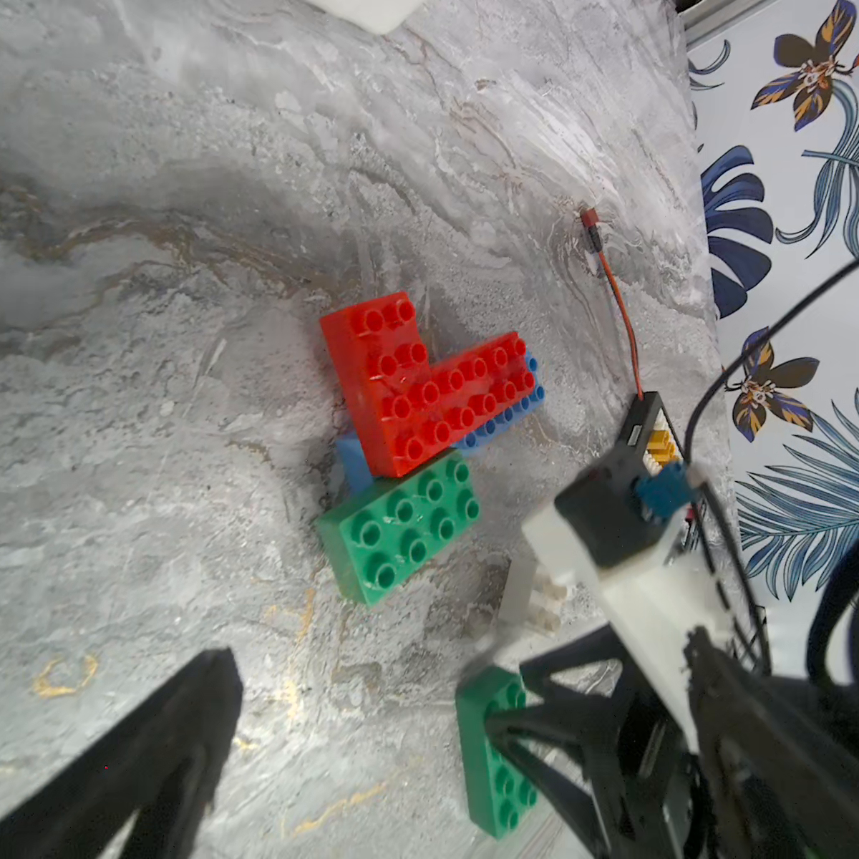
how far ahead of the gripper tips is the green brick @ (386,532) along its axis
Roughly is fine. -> 8 cm
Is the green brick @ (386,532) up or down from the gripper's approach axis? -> down
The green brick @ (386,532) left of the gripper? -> yep
